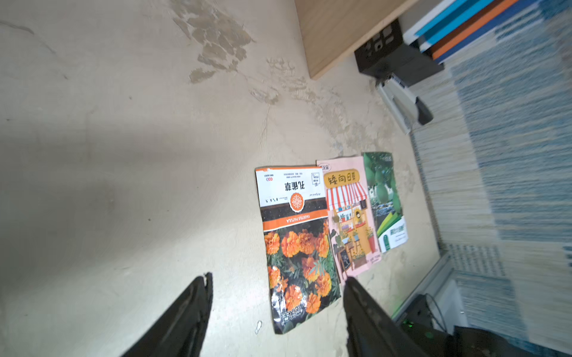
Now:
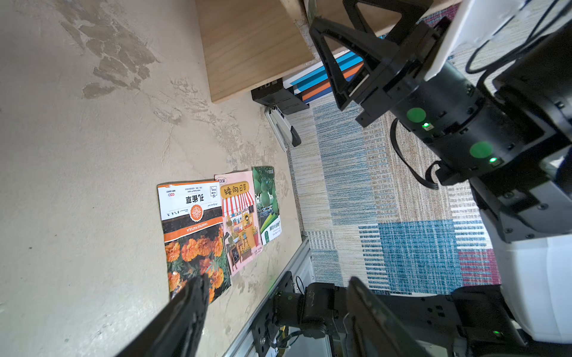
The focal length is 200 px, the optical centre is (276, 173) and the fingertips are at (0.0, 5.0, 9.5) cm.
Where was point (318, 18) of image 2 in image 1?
out of view
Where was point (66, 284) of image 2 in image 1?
[175, 259]
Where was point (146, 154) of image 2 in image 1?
[244, 135]
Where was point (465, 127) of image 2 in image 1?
out of view
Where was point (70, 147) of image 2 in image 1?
[179, 129]
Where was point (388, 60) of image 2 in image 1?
out of view
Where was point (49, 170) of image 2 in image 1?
[163, 149]
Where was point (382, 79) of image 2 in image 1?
out of view
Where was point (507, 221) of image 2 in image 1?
out of view
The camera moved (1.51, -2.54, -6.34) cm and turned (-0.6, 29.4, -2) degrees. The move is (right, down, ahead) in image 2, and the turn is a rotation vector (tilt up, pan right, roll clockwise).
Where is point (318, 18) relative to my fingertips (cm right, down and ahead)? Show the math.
Match in image 1: out of view, so can't triangulate
Depth by eye: about 17.7 cm
Right of the camera: about 3.7 cm
Down from the camera: about -12.9 cm
Offset = (right, down, depth) - fingertips = (3.7, -12.9, 17.7) - (0.0, 5.0, 9.5) = (3.7, -17.9, 8.2) cm
Between the fingers? no
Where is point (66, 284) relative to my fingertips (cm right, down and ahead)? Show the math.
Match in image 1: (175, 259)
Lens distortion: small
Without the rotation = (175, 259) rotated by (0.6, -29.4, 2) degrees = (-27, 300)
Parallax in x = -27 - 66 = -93 px
Pixels from centre = -27 - 276 = -303 px
Depth = (focal length * move right - pixels from centre * move ahead) / parallax = (200 * 1.51 - (-303) * (-6.34)) / (-93) = (302 - 1921.02) / (-93) = -1619.02 / (-93) = 17.4 cm
Right of the camera: about -18.3 cm
Down from the camera: about 9.1 cm
Offset = (right, down, depth) - fingertips = (-18.3, 9.1, 17.4) - (0.0, 5.0, 9.5) = (-18.3, 4.1, 7.9) cm
Between the fingers? no
